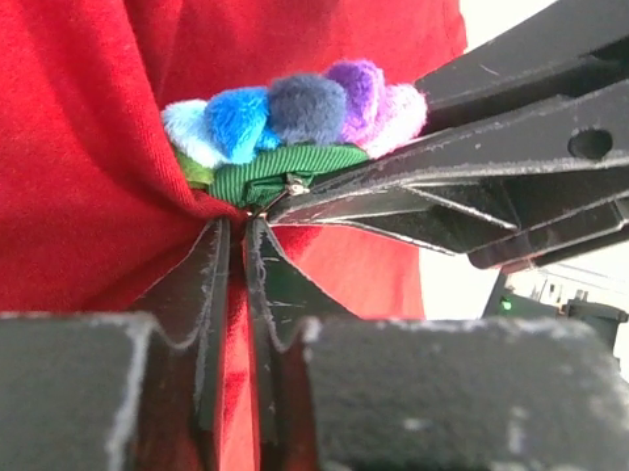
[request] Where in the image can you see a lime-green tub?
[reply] I can't tell, because I don't see any lime-green tub.
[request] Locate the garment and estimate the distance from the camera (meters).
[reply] (15, 40), 0.097 meters
